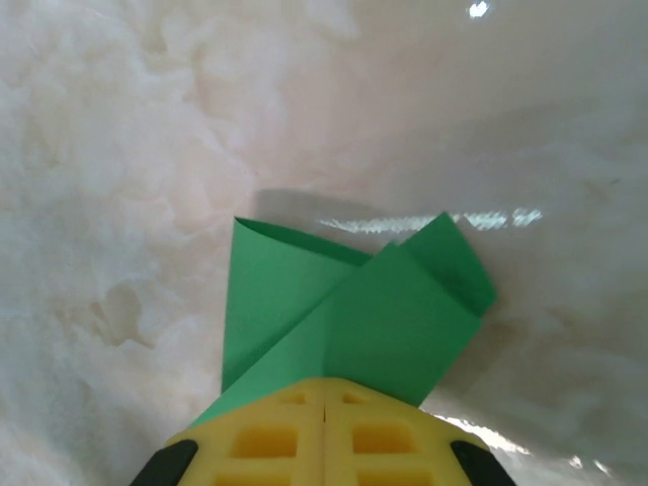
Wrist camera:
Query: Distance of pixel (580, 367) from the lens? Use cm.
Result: around 8.0 cm
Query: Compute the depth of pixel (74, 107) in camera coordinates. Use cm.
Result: around 16.1 cm
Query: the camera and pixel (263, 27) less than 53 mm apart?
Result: no
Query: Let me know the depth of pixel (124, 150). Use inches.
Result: around 5.8 in
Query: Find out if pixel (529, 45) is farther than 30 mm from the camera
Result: yes
